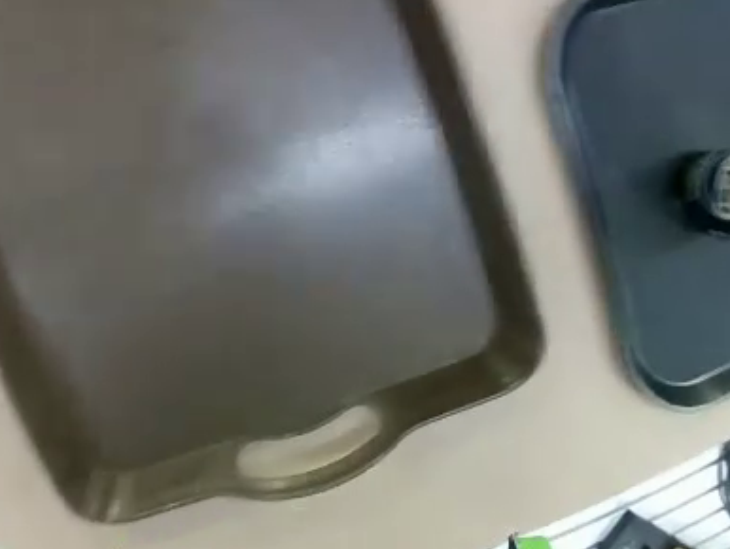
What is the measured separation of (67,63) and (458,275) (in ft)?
0.788

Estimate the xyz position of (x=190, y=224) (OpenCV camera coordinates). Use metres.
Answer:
(-0.091, -0.027, 0.352)

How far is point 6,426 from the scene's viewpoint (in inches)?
14.13

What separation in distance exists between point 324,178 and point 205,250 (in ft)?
0.240

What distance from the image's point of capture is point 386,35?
34.8 centimetres

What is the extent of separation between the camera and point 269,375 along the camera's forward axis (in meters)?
0.372

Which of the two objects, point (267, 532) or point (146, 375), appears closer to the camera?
point (146, 375)

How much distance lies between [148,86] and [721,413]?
1.343 feet

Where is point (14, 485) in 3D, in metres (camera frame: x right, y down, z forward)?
(-0.213, 0.125, 0.365)

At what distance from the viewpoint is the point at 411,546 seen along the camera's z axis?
0.404 meters

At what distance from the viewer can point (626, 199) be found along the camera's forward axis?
1.251 ft

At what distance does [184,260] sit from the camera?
0.354 m

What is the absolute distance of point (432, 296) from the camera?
37.6 centimetres

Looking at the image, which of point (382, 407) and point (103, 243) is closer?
point (103, 243)

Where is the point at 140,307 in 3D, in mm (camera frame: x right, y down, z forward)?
(-120, 16, 356)

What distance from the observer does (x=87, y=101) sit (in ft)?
1.093

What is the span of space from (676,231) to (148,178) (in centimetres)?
30.5

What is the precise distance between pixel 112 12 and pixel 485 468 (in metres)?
0.335

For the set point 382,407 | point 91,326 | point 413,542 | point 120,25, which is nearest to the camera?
point 120,25

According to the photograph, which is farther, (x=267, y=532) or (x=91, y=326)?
(x=267, y=532)

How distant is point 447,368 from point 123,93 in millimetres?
231

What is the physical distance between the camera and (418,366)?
38.2 cm

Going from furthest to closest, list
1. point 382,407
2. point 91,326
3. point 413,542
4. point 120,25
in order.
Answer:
1. point 413,542
2. point 382,407
3. point 91,326
4. point 120,25
